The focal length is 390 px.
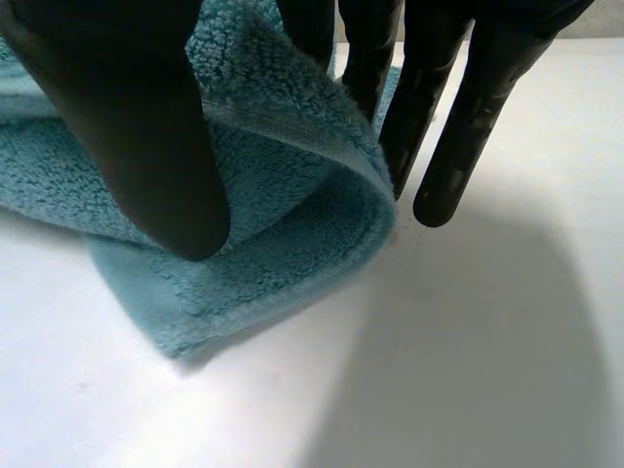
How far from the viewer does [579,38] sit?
0.530 metres

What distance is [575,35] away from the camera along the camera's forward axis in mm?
531
